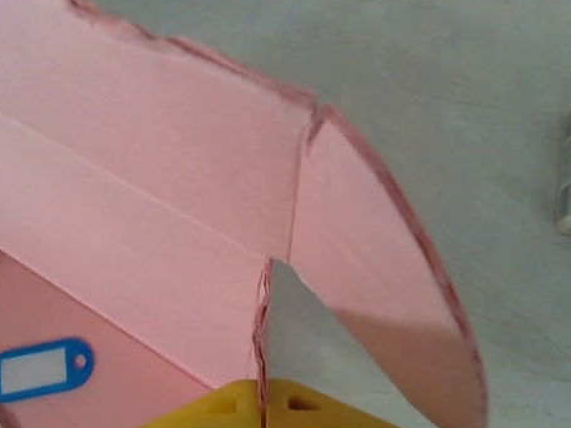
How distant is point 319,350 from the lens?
20.7 centimetres

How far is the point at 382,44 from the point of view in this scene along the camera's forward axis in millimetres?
254

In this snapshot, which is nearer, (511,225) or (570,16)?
(511,225)

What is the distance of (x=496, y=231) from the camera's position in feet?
0.724

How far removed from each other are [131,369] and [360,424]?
158 millimetres

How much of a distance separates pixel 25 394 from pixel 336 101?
0.196 metres

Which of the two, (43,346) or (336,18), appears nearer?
(43,346)

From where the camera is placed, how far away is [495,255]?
0.217 meters

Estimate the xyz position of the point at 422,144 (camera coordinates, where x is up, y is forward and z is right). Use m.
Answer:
(0.033, 0.235, 0.064)

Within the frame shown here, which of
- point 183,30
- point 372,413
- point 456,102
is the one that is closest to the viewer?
point 372,413

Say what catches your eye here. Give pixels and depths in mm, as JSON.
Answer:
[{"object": "key tag", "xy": [40, 371], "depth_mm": 205}]

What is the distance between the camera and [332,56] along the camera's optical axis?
0.253 meters

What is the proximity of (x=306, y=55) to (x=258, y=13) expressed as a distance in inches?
1.50

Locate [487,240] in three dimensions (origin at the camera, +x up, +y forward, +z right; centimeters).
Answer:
(-1.2, 21.9, 8.8)

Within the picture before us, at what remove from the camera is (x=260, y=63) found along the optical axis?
0.833ft

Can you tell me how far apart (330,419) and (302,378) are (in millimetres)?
135

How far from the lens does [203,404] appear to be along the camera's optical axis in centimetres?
7.9

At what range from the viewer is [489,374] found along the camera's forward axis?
0.202 meters
